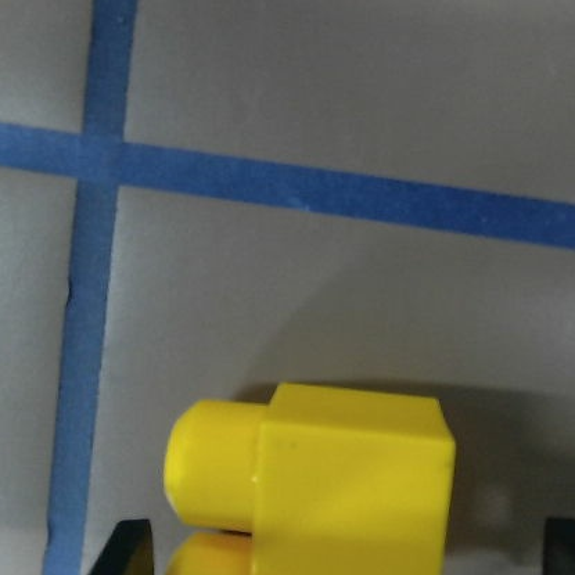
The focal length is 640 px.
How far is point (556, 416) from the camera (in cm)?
15.0
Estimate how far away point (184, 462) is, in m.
0.133
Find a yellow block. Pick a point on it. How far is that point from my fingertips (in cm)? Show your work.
Where the fingertips would meet: at (352, 532), depth ≈ 16.0 cm
Yellow block: at (341, 521), depth ≈ 12.3 cm
Forward = object depth - fingertip depth = 12.3 - 16.0 = -3.7 cm
Right of the fingertips ≈ -0.5 cm
Down from the fingertips ≈ -1.5 cm
Distance = √(forward² + right² + down²) = √((-3.7)² + (-0.5)² + (-1.5)²) = 4.0 cm
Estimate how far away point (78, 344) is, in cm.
15.7
